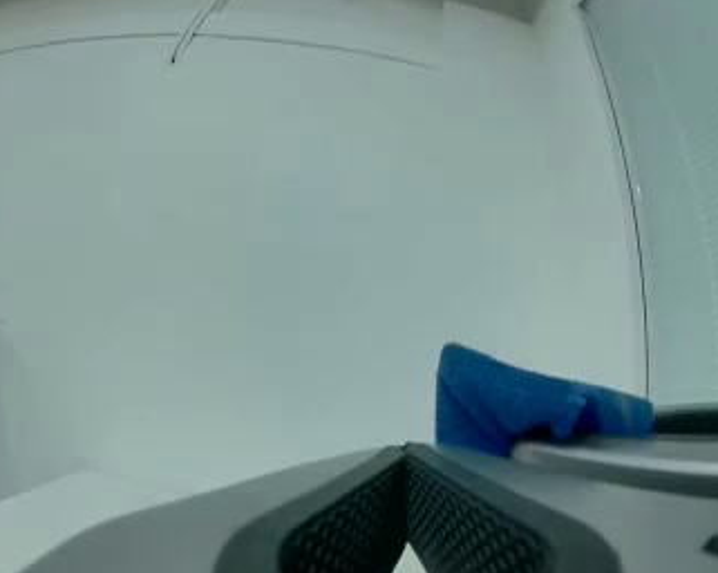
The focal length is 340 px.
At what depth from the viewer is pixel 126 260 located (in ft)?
2.724

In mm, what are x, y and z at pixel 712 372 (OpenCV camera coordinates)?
(659, 172, 425)

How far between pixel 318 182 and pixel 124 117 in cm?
69.8

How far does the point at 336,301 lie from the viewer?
0.859m

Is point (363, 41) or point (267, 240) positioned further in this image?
point (363, 41)

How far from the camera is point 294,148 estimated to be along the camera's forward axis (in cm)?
95.6

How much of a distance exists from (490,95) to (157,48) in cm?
125.7

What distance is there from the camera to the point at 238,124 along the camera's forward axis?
961 mm

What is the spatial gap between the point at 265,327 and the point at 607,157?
1.040m

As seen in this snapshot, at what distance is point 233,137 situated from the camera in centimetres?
94.8

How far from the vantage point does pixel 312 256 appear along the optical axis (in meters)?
0.882

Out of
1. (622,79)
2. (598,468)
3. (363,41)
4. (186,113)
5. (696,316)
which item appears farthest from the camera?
(363,41)

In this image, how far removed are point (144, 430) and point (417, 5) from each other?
1821mm

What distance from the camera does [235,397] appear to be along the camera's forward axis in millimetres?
779

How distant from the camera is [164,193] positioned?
0.885 meters

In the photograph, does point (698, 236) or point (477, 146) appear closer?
point (698, 236)

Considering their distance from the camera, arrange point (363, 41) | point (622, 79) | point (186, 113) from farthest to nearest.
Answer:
point (363, 41), point (186, 113), point (622, 79)

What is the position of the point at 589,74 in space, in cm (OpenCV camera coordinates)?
(74.1, -70.9, 84.1)

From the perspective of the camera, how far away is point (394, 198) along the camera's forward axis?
0.949m

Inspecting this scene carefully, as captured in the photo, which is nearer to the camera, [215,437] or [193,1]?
[215,437]

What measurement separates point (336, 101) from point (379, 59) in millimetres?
278

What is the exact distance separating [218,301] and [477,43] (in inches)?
55.04

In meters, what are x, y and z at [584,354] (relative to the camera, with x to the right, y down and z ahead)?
(0.608, 0.192, 0.784)
